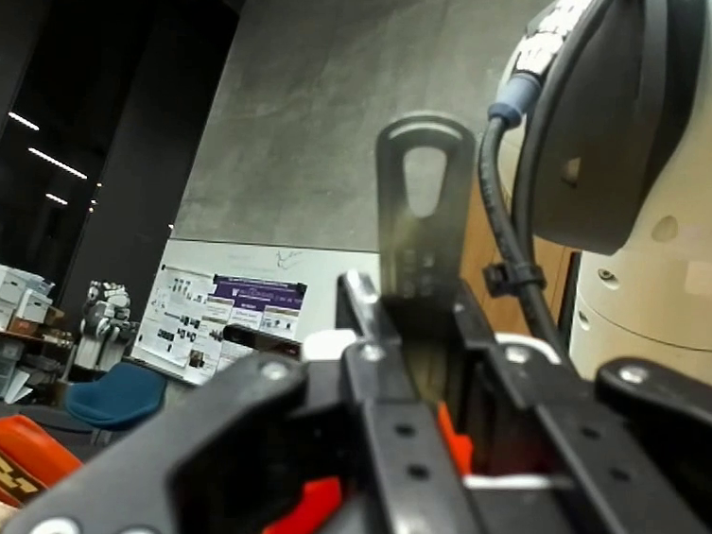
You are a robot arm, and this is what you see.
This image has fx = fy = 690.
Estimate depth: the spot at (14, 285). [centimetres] The spot at (14, 285) sits about 631.8 centimetres away.
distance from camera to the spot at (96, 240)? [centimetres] 664.7 centimetres or so.
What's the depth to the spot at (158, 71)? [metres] That's 6.872 metres.
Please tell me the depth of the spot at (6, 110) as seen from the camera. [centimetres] I'd say 601.2 centimetres.
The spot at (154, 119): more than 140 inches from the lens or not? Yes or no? Yes.
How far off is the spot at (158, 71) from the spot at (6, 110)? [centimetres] Best guess: 155.9 centimetres.
